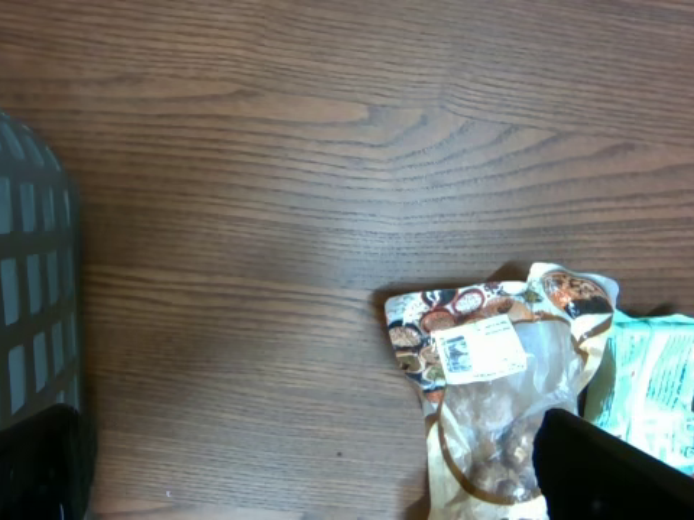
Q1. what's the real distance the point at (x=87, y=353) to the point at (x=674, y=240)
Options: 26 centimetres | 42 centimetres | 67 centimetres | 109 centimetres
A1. 42 centimetres

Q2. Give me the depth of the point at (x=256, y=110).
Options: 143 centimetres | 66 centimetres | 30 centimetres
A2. 30 centimetres

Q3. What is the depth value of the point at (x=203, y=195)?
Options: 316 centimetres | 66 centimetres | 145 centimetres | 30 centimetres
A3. 30 centimetres

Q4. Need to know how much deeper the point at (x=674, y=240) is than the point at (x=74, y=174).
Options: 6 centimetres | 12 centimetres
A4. 6 centimetres

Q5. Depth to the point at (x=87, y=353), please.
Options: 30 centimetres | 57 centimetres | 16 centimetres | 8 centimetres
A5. 30 centimetres

